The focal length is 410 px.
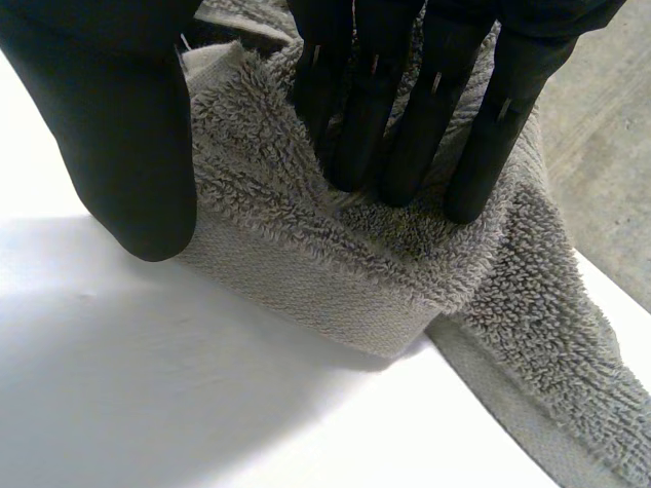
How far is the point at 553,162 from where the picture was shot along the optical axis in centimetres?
54.8

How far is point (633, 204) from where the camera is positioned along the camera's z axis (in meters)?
0.493

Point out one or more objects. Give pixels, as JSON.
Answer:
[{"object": "towel", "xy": [337, 264]}]

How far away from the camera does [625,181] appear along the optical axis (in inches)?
19.54

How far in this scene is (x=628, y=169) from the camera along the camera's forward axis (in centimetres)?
49.3

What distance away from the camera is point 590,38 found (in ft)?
1.648
